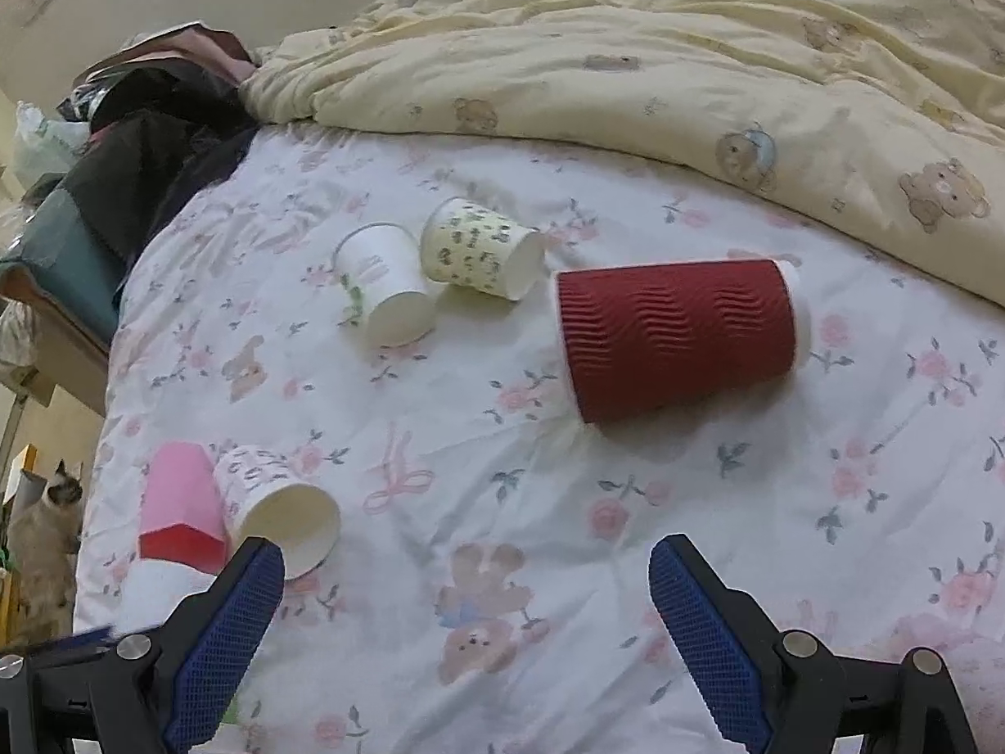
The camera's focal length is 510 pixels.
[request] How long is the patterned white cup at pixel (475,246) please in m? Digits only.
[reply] 0.091
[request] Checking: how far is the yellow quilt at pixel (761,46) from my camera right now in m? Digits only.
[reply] 0.343
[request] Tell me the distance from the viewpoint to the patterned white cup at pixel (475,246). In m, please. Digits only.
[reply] 0.335
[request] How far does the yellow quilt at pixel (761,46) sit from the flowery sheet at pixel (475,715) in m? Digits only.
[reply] 0.602
